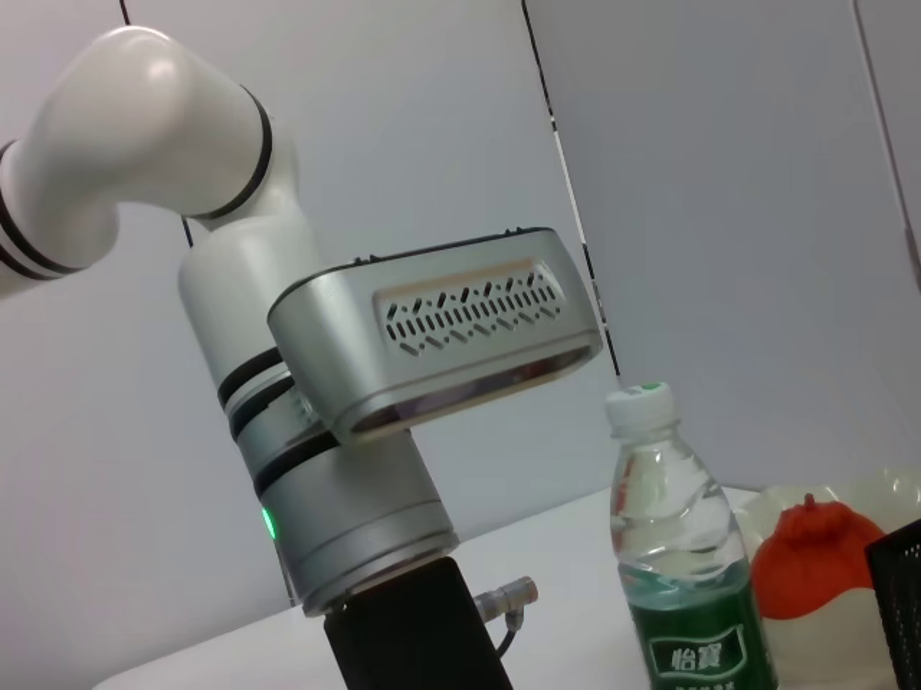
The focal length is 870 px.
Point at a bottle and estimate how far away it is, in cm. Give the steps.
Location: (677, 539)
Edges: (617, 559), (737, 530)
Span in the image = √((737 − 617)² + (559 − 530)²) = 123 px
Real span ≈ 5.7 cm
Depth = focal length × real span ÷ span in the image = 870 × 5.7 ÷ 123 = 40.3 cm
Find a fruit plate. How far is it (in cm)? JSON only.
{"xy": [832, 646], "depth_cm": 44.2}
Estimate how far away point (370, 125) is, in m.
0.889
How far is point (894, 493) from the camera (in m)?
0.581
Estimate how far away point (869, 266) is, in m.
0.638
